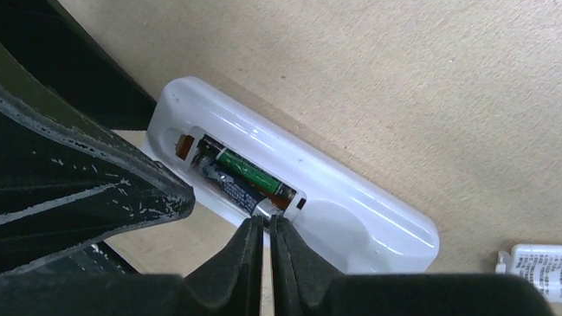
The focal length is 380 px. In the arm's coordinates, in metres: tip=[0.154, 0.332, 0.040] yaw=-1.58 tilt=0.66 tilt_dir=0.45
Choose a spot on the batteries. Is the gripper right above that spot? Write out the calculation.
Batteries: at (244, 171)
Where the gripper would land: (272, 212)
Error right in the image ≈ -0.013 m
Error up in the image ≈ 0.015 m
Image right, in the arm's axes = (cos(yaw), sin(yaw)) = (cos(-1.58), sin(-1.58)) = (-0.009, -1.000)
Image up, in the arm's axes = (-sin(yaw), cos(yaw)) = (1.000, -0.009)
Move = error right * image right + error up * image up = -0.013 * (-0.009, -1.000) + 0.015 * (1.000, -0.009) = (0.015, 0.013) m
New position = tip + move = (0.154, 0.332) + (0.015, 0.013) = (0.169, 0.345) m
Distance to move = sqrt(0.015^2 + 0.013^2) = 0.01985 m
Lined up (within 0.02 m)? 0.01985 < 0.02, so yes
